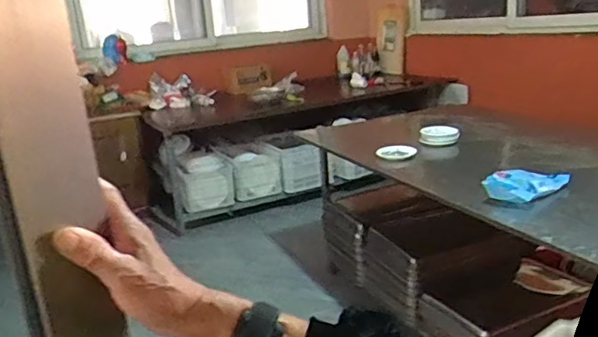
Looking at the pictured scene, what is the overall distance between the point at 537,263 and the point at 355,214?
0.807 meters

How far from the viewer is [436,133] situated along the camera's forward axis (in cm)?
233.1

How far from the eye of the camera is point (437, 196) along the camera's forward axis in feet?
5.868

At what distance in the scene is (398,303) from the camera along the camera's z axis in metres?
2.136

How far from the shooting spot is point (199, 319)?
1.316ft

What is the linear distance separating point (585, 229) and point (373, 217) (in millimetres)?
1190

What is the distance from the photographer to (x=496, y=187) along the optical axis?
162.9 centimetres

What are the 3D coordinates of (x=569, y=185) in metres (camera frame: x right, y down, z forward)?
(0.867, 0.054, 1.713)

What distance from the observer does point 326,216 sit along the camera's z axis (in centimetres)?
254.4

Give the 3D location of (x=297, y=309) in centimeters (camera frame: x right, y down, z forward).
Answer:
(-0.6, 69.8, 264.7)

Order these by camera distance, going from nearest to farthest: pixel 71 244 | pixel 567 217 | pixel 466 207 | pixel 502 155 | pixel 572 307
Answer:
pixel 71 244 < pixel 567 217 < pixel 466 207 < pixel 572 307 < pixel 502 155

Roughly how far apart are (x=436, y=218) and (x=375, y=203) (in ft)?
1.034

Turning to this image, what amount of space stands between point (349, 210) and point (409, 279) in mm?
496

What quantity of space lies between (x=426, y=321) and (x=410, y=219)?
605 millimetres

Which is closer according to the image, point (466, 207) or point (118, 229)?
point (118, 229)

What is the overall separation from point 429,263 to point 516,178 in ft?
2.078

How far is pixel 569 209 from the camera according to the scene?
1.593m

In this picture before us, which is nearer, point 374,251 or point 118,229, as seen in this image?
point 118,229

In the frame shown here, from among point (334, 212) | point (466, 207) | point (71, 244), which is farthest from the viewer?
point (334, 212)

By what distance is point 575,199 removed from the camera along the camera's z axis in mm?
1648

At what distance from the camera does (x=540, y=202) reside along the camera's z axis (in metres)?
1.650

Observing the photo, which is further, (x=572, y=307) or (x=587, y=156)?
(x=587, y=156)

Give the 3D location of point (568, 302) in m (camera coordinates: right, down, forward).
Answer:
(1.010, 0.502, 2.002)
